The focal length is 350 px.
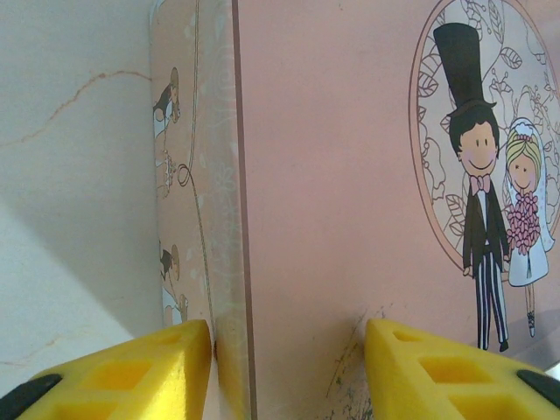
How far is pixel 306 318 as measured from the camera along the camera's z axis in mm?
84

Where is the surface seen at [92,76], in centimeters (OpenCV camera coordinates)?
(-7.4, -5.2, 13.4)

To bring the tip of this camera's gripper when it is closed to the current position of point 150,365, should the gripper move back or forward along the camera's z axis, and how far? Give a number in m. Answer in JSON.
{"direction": "back", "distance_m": 0.025}

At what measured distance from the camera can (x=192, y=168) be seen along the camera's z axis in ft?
0.320

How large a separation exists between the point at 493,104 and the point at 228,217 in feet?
0.368

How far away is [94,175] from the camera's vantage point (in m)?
0.133

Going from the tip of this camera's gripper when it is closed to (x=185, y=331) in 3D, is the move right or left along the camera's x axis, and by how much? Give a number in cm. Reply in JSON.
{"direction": "left", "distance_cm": 2.4}

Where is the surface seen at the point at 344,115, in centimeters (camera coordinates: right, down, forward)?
(1.7, -2.5, 9.2)

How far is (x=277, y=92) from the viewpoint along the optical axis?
82 mm

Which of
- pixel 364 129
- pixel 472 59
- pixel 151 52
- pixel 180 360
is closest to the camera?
pixel 180 360

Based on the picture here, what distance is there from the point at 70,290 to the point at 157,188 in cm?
5.0

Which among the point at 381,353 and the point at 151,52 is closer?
the point at 381,353

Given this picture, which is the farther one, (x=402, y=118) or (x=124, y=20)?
(x=124, y=20)

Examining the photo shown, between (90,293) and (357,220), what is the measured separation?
105mm

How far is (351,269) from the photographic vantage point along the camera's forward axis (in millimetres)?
91

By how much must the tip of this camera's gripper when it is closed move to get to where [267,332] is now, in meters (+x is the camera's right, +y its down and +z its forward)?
(-0.005, -0.007, -0.015)

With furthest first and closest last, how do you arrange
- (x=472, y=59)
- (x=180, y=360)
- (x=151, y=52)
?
(x=151, y=52)
(x=472, y=59)
(x=180, y=360)

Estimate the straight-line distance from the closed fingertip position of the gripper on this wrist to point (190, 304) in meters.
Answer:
0.034

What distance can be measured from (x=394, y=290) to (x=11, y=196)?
13.2 centimetres

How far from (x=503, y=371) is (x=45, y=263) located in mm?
141

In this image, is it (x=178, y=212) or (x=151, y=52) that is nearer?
(x=178, y=212)

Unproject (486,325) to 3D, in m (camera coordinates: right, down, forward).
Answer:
(0.074, 0.042, 0.123)

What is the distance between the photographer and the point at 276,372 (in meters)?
0.079

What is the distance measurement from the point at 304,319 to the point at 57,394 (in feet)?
0.167

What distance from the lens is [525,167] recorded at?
13.9 centimetres

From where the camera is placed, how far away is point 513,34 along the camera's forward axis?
136mm

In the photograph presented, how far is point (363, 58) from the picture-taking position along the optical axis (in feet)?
0.315
